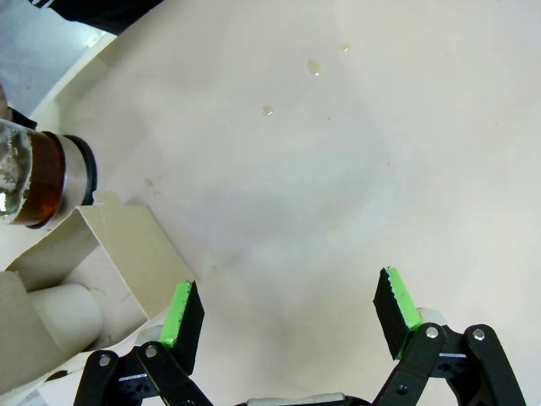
As seen in the photo, which lies farther from the camera: point <137, 385> or point <335, 230>?
point <335, 230>
So how far is point <390, 30> from point <335, 230>? Use centimetres. Just the number.
22.6
What's the distance from my viewpoint to point <493, 336>? Use centimetres. Just the number.
7.9
need distance point <242, 239> to point <264, 246>
Use centimetres. Just the number.
1.9
Please give distance of point <522, 203> from point <137, 385>. Use centimetres. Just the number.
36.0
